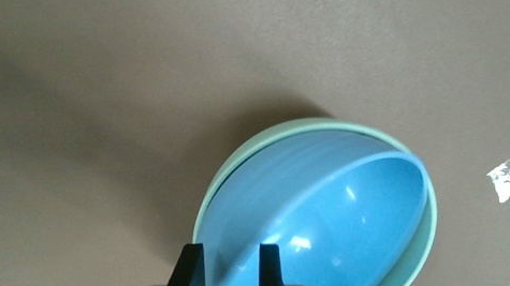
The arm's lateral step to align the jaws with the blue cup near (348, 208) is 0.065 m to the right.
